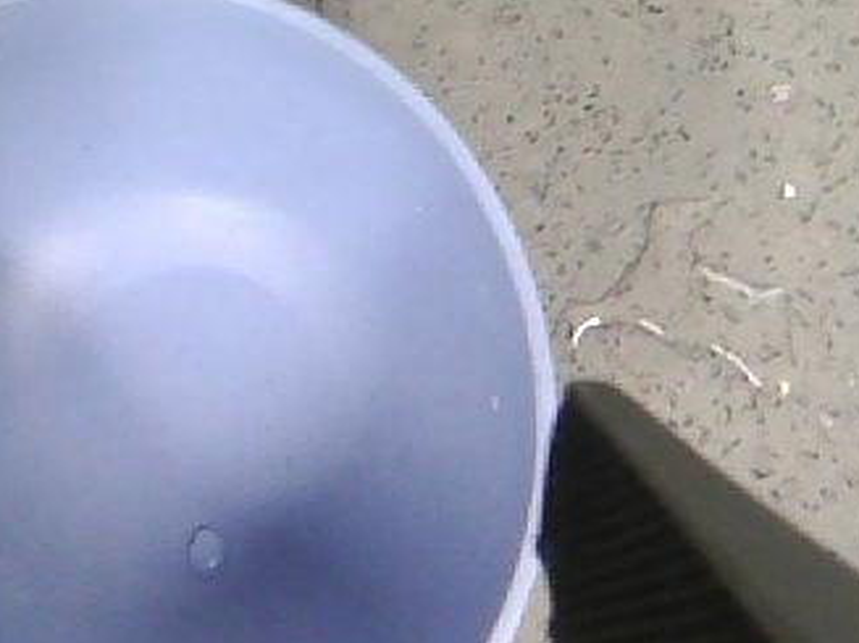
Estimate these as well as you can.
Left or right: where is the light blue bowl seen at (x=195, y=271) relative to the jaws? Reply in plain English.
Relative to the gripper, the light blue bowl is on the left.
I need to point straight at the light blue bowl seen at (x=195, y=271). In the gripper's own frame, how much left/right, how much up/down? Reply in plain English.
To center the light blue bowl seen at (x=195, y=271) on the tool axis, the gripper moves 0.011 m left and 0.055 m down.
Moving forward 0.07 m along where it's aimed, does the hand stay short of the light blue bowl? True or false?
true
